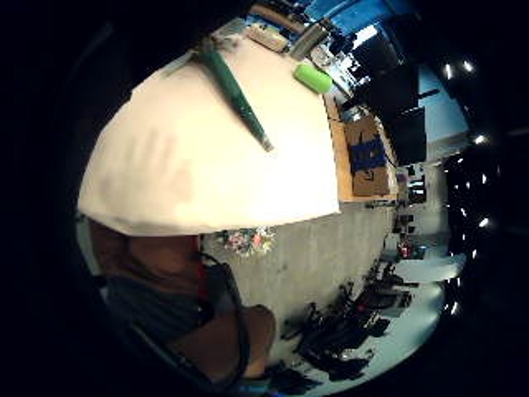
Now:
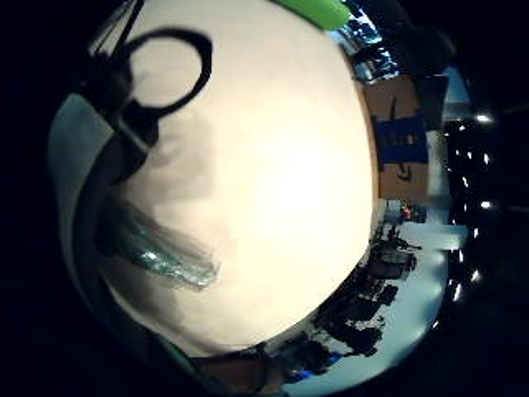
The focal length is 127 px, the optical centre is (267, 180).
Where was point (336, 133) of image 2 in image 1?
[310, 133]
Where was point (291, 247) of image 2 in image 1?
[289, 162]
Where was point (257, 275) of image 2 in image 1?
[276, 166]
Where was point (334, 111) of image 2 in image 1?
[310, 126]
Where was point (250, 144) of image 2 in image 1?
[282, 126]
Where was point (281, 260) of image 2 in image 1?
[285, 165]
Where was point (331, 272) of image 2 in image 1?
[309, 198]
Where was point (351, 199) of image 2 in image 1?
[318, 162]
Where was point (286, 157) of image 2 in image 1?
[290, 133]
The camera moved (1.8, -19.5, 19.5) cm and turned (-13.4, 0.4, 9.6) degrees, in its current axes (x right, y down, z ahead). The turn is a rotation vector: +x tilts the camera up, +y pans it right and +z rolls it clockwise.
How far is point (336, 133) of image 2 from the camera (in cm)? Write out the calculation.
In image 1: (310, 133)
Lens distortion: too large to triangulate
Depth ≈ 13.2 cm
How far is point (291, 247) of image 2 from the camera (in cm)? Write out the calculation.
In image 1: (289, 162)
Lens distortion: small
With the camera's turn undone = (289, 162) rotated by (13.4, -0.4, -9.6) degrees = (283, 127)
Shift in y = 127 - 247 = -120 px
Pixels from centre = 127 - 180 = -53 px
Depth = (focal length × move down - pixels from centre × move ahead) / shift = (127 × (-19.5) - (-53) × 19.5) / (-120) = (-2476.5 - (-1033.5)) / (-120) = -1443 / (-120) = 12.0 cm
